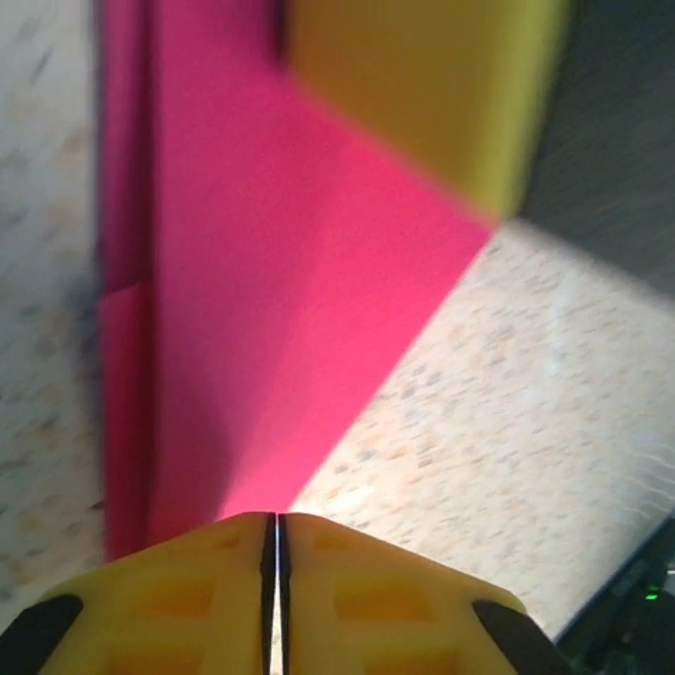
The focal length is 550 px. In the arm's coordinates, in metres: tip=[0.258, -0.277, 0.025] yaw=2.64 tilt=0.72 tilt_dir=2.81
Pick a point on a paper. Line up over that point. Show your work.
Paper: pixel (270, 324)
Going straight down, the gripper lands at: (226, 495)
Gap right in the picture ≈ 0.011 m
Gap up in the picture ≈ 0.032 m
Picture right, in the arm's axes = (cos(yaw), sin(yaw)) = (cos(2.64), sin(2.64)) = (-0.877, 0.481)
Picture up, in the arm's axes = (-sin(yaw), cos(yaw)) = (-0.481, -0.877)
Move = gap right * picture right + gap up * picture up = 0.011 * (-0.877, 0.481) + 0.032 * (-0.481, -0.877) = (-0.025, -0.023) m
Goal = tip + move = (0.258, -0.277) + (-0.025, -0.023) = (0.233, -0.300) m
Length of the move = sqrt((-0.025)^2 + (-0.023)^2) = 0.034 m
Already lined up (within 0.02 m)? 0.034 >= 0.02, so no
